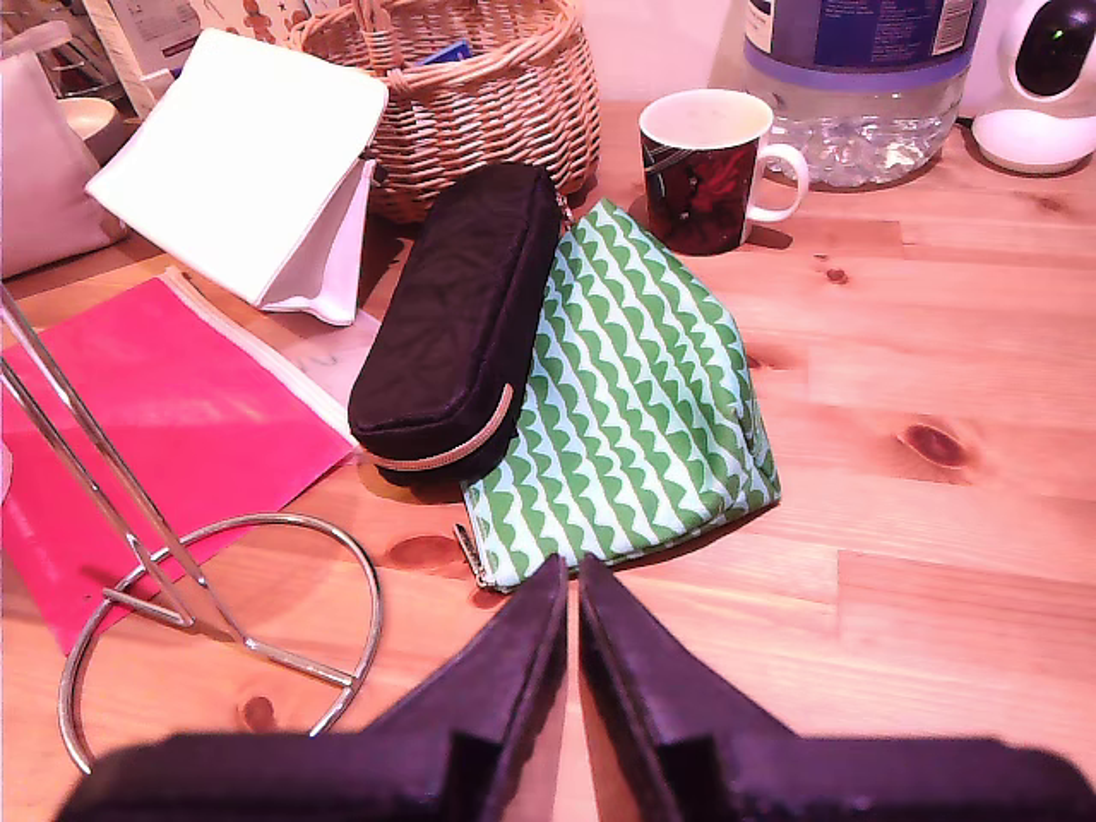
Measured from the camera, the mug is 46 centimetres away.
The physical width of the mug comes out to 10 centimetres.
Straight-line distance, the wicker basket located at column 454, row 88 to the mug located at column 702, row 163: 16 centimetres.
